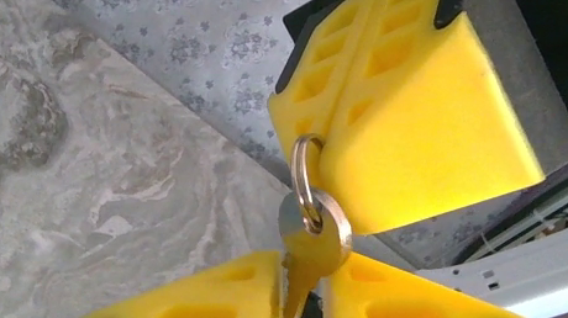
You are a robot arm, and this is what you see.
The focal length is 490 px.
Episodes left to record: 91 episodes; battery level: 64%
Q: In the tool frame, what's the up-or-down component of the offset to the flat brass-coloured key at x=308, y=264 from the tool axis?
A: up by 0.9 centimetres
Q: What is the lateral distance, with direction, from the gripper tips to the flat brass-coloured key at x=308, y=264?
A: right by 0.1 centimetres
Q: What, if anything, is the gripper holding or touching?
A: The gripper is holding a key with a metal ring through it.
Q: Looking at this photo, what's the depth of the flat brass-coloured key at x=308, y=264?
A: 8.4 centimetres
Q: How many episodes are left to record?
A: There are 91 episodes left to record.
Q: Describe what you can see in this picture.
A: A shiny key on a metal ring is in the middle of the view, with yellow parts around it. Behind it are a grey and beige marbled surface and a pale surface with a floral pattern. Part of a white object shows at the lower right.
